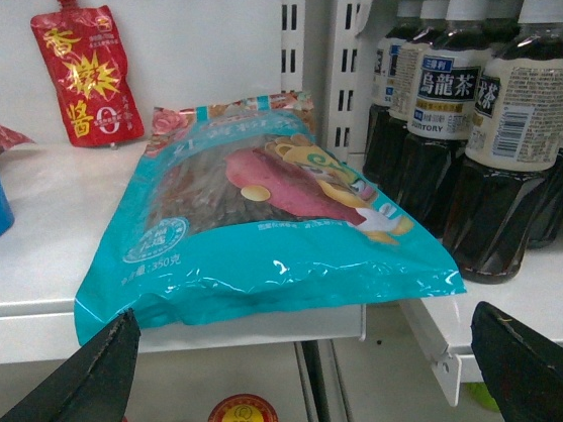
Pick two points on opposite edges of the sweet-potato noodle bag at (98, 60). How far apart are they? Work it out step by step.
Real size ≈ 9.0 cm
Edges: (51, 77), (125, 52)
Size in pixels = √((125 - 51)² + (77 - 52)²) = 78 px
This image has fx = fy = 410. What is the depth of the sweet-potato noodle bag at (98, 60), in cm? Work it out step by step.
Depth = focal length × real size / size in pixels = 410 × 9.0 / 78 = 47.3 cm
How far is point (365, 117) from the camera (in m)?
0.541
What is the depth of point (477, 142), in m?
0.298
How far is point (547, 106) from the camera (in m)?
0.263
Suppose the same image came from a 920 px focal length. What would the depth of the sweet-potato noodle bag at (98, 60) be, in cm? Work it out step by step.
Depth = focal length × real size / size in pixels = 920 × 9.0 / 78 = 106.2 cm
